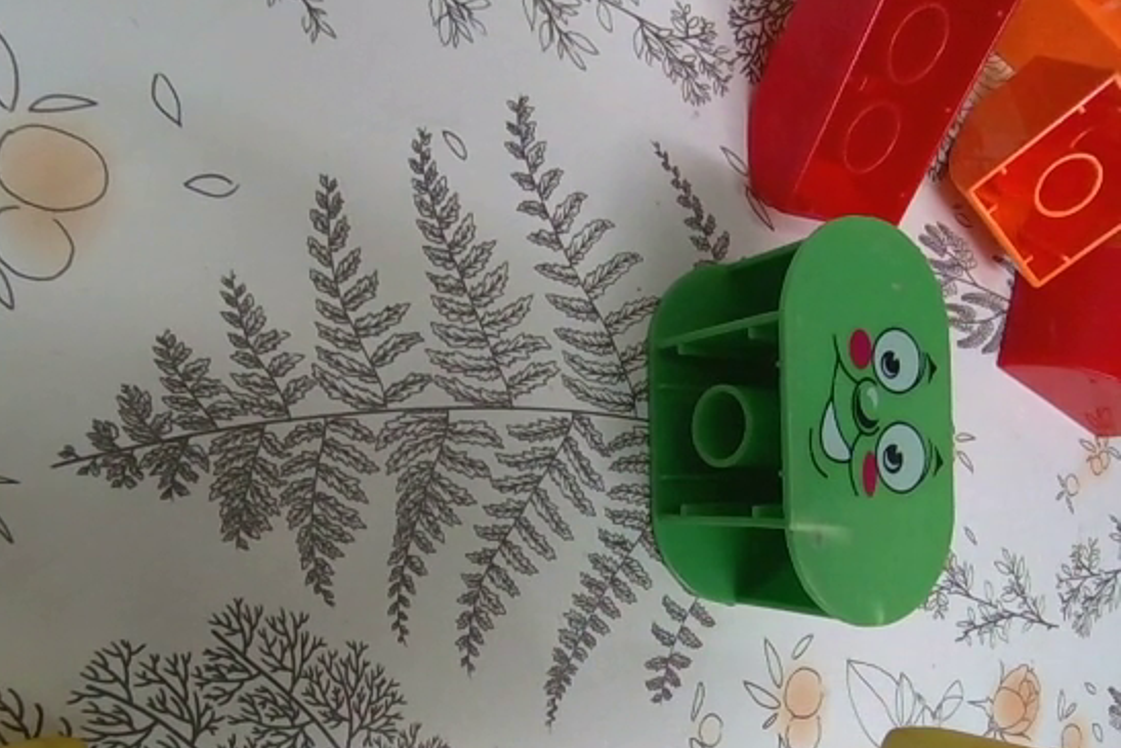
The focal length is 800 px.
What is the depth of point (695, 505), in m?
0.14
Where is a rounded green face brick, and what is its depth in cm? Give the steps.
Position in the image: (863, 337)
Edge pixels: (861, 219), (873, 623)
Apparent span = sqrt((873 - 861)**2 + (623 - 219)**2) = 404 px
Actual span ~ 6.2 cm
Depth = focal length * actual span / apparent span = 800 * 6.2 / 404 = 12.3 cm
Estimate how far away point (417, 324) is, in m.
0.12
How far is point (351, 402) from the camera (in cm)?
11.8
